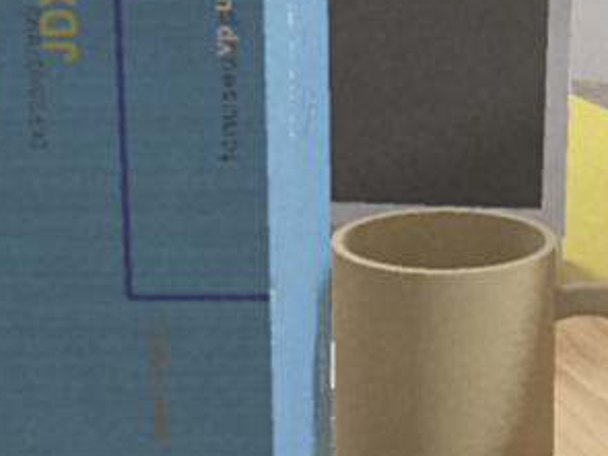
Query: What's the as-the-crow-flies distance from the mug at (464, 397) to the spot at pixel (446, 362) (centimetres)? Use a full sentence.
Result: The segment joining the mug at (464, 397) and the spot at pixel (446, 362) has a length of 1.2 centimetres.
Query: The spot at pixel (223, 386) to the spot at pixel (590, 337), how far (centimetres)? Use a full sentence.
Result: A string stretched from the spot at pixel (223, 386) to the spot at pixel (590, 337) would measure 58.7 centimetres.
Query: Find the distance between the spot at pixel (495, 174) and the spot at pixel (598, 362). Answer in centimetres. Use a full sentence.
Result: The spot at pixel (495, 174) and the spot at pixel (598, 362) sit about 14.3 centimetres from each other.
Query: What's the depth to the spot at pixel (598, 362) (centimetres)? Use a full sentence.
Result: In camera coordinates, the spot at pixel (598, 362) has a depth of 100.4 centimetres.
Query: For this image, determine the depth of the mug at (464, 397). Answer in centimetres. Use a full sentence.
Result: Looking through the camera, the mug at (464, 397) is about 79.3 centimetres away.
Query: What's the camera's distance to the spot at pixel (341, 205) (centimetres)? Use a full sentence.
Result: In this image, the depth of the spot at pixel (341, 205) is roughly 113.9 centimetres.
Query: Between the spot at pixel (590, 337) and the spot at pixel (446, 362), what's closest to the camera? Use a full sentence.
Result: Between the spot at pixel (590, 337) and the spot at pixel (446, 362), the one closer to the camera is the spot at pixel (446, 362).
